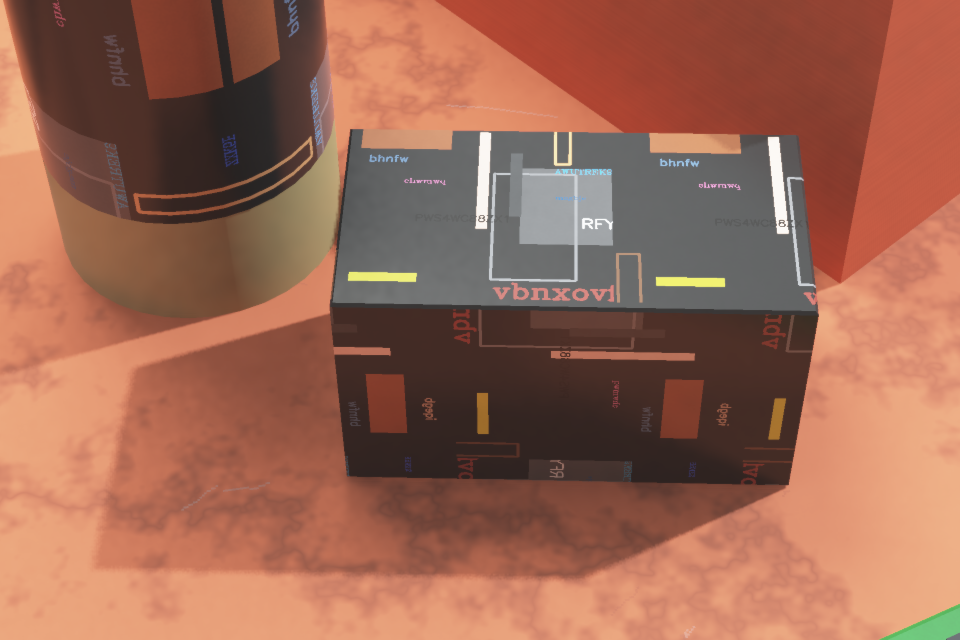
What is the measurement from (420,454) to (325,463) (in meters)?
0.030

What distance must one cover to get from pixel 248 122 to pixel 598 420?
0.126m

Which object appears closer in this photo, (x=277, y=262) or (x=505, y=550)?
(x=505, y=550)

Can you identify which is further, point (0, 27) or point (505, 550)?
point (0, 27)

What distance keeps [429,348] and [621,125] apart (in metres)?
0.163

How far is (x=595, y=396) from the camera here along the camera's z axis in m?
0.504

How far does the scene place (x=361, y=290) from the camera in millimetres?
484

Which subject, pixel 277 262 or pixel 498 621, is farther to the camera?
pixel 277 262

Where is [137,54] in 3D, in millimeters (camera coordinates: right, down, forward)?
(-89, -69, 499)

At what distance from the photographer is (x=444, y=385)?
0.503 metres

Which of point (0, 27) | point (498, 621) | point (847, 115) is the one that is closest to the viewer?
point (498, 621)

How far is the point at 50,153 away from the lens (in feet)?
1.800

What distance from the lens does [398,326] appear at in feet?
1.595

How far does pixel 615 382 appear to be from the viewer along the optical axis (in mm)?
500

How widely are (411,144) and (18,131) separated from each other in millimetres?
174

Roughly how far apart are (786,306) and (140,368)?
195 mm

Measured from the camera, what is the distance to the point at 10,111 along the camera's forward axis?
63.8 centimetres

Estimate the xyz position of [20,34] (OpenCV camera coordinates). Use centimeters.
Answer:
(-12.4, -7.7, 51.7)

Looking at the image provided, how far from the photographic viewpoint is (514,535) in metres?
0.521

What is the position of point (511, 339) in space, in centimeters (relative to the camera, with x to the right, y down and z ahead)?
(0.8, 0.5, 48.8)

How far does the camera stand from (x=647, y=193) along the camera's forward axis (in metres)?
0.506

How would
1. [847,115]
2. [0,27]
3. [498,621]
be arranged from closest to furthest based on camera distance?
[498,621]
[847,115]
[0,27]

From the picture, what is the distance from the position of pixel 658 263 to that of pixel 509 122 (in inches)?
6.11
